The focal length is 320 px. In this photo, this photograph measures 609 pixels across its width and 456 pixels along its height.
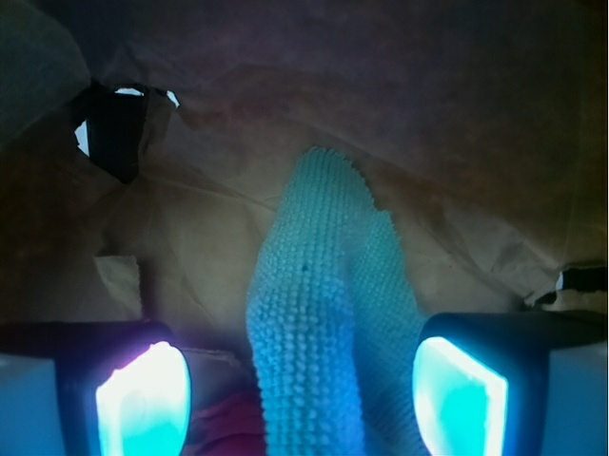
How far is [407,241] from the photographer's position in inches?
4.79

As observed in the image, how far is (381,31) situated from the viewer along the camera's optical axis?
0.213 feet

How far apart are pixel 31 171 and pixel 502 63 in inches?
5.22

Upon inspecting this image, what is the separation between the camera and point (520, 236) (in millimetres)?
103

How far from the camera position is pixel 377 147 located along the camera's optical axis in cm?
10.1

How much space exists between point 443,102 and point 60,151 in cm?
11.8

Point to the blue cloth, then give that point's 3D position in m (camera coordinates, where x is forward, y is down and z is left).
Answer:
(324, 314), at (0.065, 0.017, -0.007)

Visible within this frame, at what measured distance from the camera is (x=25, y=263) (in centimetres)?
9.8

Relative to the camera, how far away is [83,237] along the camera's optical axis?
0.364 feet

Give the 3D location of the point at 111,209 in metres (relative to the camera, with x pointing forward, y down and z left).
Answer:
(0.115, -0.009, 0.066)

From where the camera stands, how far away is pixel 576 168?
0.237 feet

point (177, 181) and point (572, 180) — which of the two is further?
point (177, 181)

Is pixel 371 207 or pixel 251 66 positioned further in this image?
pixel 371 207

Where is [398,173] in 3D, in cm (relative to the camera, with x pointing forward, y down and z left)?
(10.7, -2.0, -3.7)

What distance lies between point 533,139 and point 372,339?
0.068m

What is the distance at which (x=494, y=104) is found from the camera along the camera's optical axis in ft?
0.240

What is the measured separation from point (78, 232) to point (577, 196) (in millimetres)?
158

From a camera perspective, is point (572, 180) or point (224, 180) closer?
point (572, 180)
